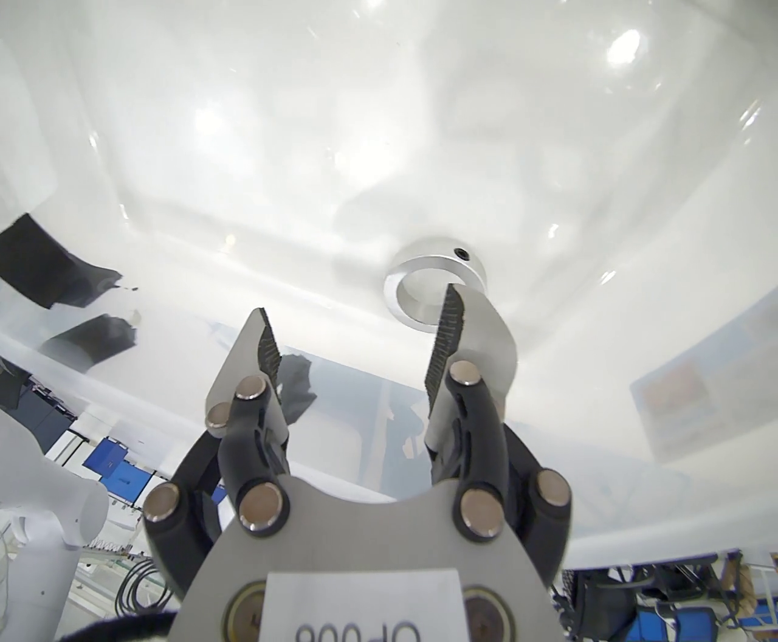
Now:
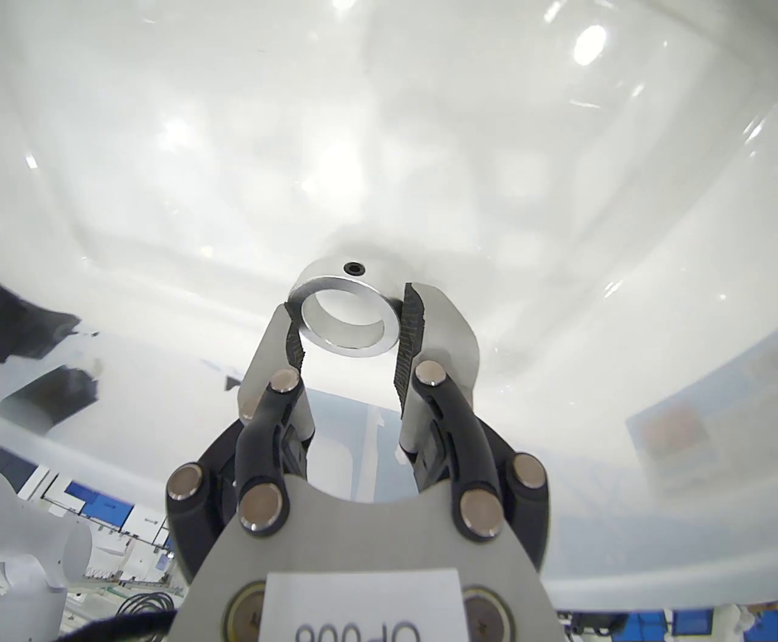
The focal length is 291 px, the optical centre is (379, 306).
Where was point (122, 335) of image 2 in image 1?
[160, 292]
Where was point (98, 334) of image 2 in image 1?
[137, 289]
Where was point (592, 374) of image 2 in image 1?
[604, 354]
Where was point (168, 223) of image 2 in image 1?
[209, 187]
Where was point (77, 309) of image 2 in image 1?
[119, 266]
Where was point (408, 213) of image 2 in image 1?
[430, 179]
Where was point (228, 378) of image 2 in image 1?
hidden
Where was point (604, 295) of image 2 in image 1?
[617, 268]
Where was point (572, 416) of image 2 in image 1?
[583, 399]
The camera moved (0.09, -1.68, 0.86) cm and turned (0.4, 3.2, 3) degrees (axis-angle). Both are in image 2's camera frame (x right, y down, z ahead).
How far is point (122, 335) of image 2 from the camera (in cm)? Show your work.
Same point in image 1: (160, 292)
Lens distortion: too large to triangulate
Depth by eye ≈ 15.6 cm
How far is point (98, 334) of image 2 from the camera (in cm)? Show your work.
Same point in image 1: (137, 289)
Lens distortion: too large to triangulate
Depth by eye ≈ 15.2 cm
